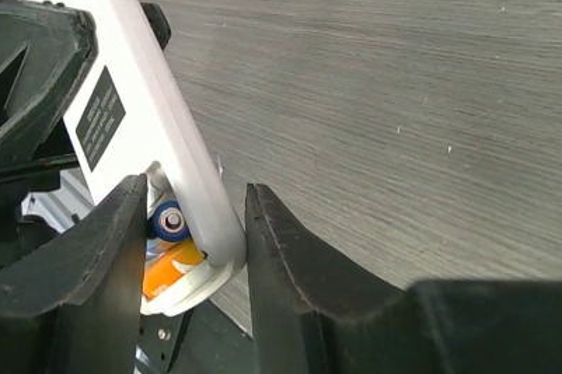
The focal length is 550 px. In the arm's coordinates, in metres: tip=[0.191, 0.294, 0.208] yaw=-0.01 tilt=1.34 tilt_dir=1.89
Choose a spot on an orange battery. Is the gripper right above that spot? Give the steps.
Orange battery: pixel (163, 273)
Spot straight below the gripper: (529, 236)
Error right in the image ≈ -0.008 m
Error up in the image ≈ -0.021 m
Image right, in the arm's axes = (cos(yaw), sin(yaw)) = (cos(-0.01), sin(-0.01)) = (1.000, -0.010)
Image up, in the arm's axes = (-sin(yaw), cos(yaw)) = (0.010, 1.000)
Move = error right × image right + error up × image up = -0.008 × (1.000, -0.010) + (-0.021) × (0.010, 1.000) = (-0.008, -0.021) m
New position = tip + move = (0.191, 0.294) + (-0.008, -0.021) = (0.183, 0.273) m
Distance to move = √((-0.008)² + (-0.021)²) = 0.022 m
Lined up (within 0.02 m)? 0.022 ≥ 0.02, so no
